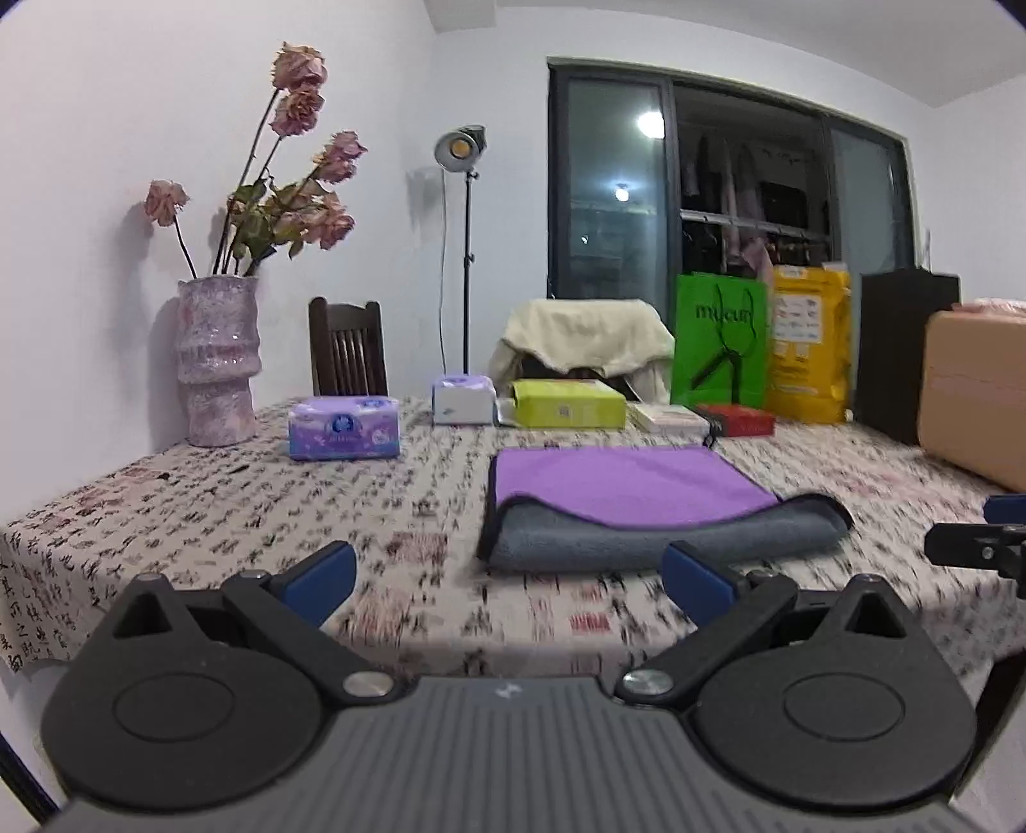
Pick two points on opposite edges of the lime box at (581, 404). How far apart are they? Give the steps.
True size ~ 17.6 cm
Endpoints: (514, 403), (625, 405)
Size in the image = sqrt((625 - 514)**2 + (405 - 403)**2) = 111 px
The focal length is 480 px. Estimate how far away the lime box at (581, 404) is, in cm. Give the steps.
Distance from the camera = focal length * true size / size in the image = 480 * 17.6 / 111 = 76.1 cm
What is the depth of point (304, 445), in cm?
53.8
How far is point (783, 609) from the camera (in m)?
0.08
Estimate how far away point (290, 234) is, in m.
0.58
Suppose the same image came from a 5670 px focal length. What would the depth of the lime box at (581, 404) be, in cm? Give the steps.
Distance from the camera = focal length * true size / size in the image = 5670 * 17.6 / 111 = 899.0 cm
